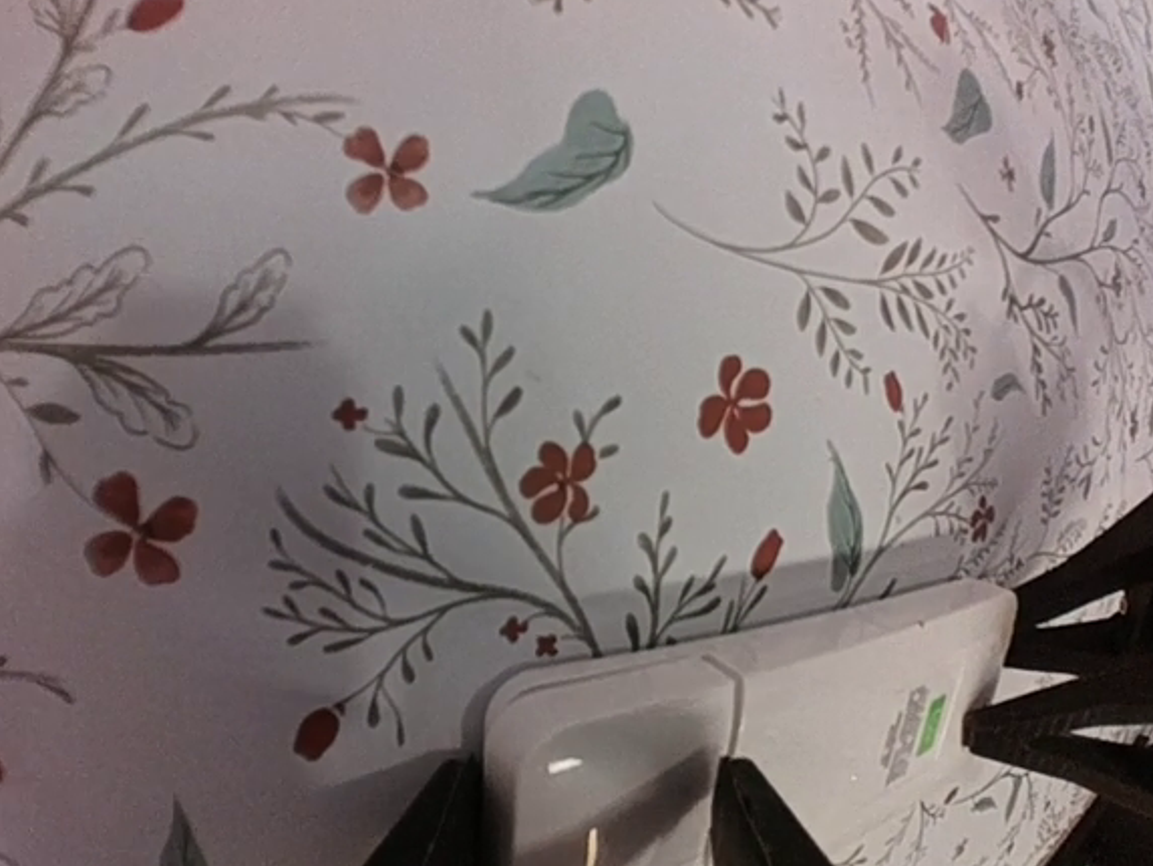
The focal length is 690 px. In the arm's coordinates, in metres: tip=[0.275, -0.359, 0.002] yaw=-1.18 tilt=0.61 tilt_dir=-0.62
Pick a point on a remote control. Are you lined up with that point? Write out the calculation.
Remote control: pixel (761, 722)
Going straight down, the gripper lands at: (596, 793)
Error right in the picture ~ 0.027 m
Error up in the picture ~ 0.007 m
Picture right, in the arm's axes = (cos(yaw), sin(yaw)) = (cos(-1.18), sin(-1.18)) = (0.381, -0.925)
Picture up, in the arm's axes = (-sin(yaw), cos(yaw)) = (0.925, 0.381)
Move = error right * picture right + error up * picture up = 0.027 * (0.381, -0.925) + 0.007 * (0.925, 0.381) = (0.017, -0.022) m
Goal = tip + move = (0.275, -0.359) + (0.017, -0.022) = (0.292, -0.381) m
Distance to move = sqrt(0.017**2 + (-0.022)**2) = 0.028 m
Lined up (within 0.02 m)? 0.028 >= 0.02, so no
